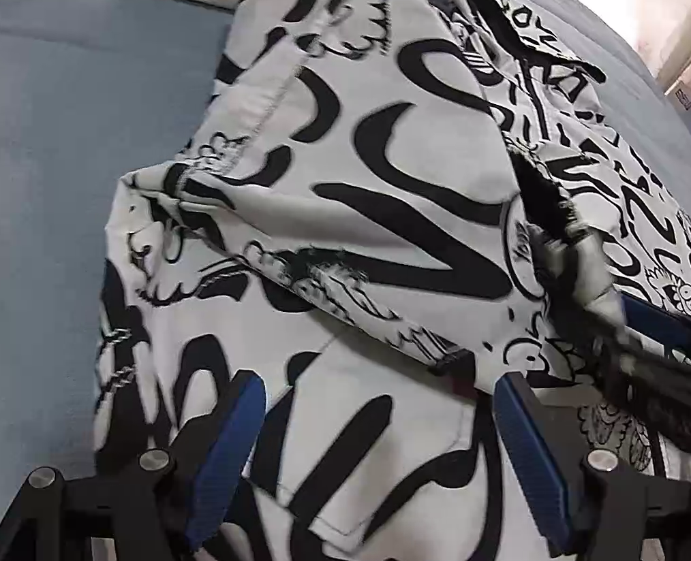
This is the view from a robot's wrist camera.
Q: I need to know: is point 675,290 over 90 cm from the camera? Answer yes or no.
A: No.
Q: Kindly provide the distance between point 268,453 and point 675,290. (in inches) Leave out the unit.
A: 19.1
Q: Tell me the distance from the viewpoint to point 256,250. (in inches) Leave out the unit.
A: 8.3
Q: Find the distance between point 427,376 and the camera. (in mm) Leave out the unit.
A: 212
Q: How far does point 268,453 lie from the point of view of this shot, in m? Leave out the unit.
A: 0.171
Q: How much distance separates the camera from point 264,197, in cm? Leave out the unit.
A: 20.2
